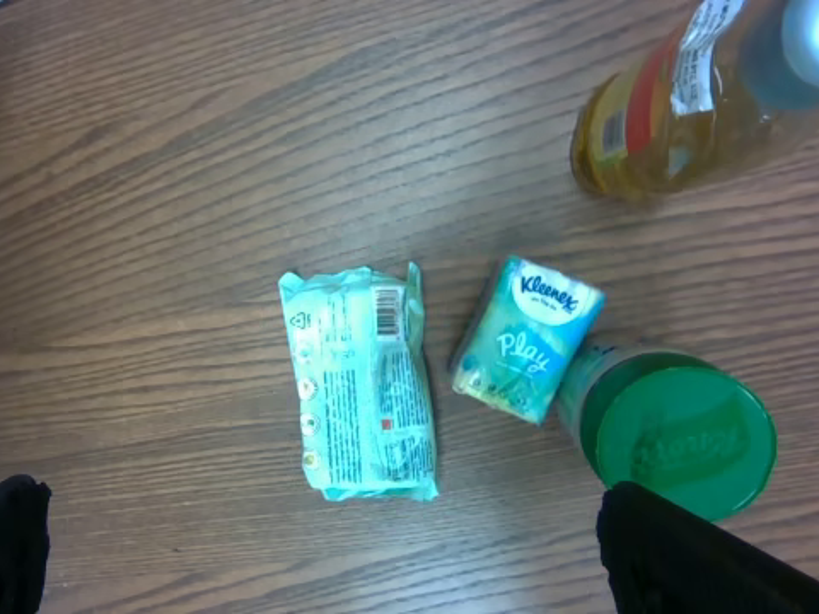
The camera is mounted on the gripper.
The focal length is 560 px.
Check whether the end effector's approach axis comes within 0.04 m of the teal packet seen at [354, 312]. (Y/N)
N.
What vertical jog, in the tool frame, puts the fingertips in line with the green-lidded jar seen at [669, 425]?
Move 6.0 cm down.
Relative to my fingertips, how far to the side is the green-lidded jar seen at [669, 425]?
Probably 12.9 cm right.
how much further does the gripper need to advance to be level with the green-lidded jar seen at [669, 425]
Roughly 10.4 cm ahead of the tips.
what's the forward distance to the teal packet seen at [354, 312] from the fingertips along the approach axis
19.3 cm or so.
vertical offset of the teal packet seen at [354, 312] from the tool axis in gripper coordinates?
It's 5.4 cm down.
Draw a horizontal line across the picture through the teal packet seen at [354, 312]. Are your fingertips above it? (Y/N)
N.
